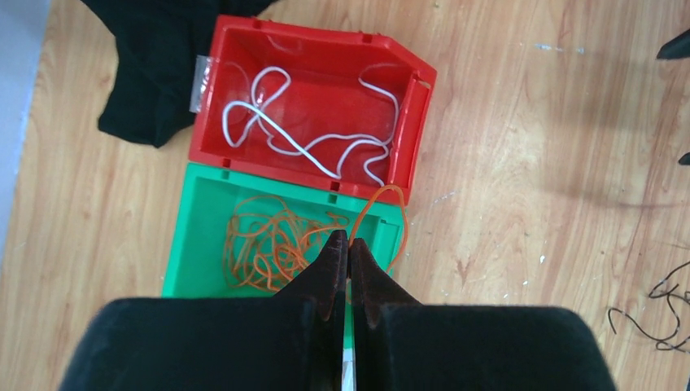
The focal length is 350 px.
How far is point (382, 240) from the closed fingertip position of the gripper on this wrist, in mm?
148

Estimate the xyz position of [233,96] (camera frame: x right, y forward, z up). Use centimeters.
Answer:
(-10.4, 30.9, 9.1)

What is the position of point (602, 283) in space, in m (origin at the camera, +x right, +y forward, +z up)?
(0.223, 0.308, -0.075)

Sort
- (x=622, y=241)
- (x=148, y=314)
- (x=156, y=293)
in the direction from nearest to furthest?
(x=148, y=314)
(x=622, y=241)
(x=156, y=293)

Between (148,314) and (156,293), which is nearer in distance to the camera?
(148,314)

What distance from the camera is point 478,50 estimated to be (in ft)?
1.06

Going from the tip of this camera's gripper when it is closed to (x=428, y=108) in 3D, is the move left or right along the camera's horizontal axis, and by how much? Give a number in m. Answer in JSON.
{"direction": "right", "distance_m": 0.068}

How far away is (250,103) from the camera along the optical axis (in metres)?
0.34

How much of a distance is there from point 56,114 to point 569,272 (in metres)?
0.56

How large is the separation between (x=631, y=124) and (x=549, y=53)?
9.4cm

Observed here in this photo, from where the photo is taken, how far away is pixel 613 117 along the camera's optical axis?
30.6cm

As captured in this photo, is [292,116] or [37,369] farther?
[37,369]

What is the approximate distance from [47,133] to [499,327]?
0.51 metres

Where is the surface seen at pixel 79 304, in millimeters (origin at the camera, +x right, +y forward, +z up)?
(-303, 387, -117)

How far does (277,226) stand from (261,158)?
0.07 meters

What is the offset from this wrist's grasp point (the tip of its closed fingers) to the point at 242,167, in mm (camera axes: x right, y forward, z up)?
(-84, 124, 43)

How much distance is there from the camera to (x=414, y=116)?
295 millimetres

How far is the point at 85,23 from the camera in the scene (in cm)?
38.4

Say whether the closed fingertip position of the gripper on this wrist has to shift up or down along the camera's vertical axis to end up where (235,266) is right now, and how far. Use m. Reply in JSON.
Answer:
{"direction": "down", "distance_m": 0.049}

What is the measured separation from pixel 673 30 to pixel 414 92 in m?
0.23

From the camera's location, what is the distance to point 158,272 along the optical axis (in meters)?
0.37

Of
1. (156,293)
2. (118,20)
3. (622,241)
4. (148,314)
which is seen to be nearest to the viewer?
(148,314)

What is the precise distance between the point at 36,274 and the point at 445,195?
459 millimetres

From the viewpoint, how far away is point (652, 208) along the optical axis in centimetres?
30.2

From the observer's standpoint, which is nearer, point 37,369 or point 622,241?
point 622,241

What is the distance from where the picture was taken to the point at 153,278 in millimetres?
373

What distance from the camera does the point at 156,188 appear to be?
372mm
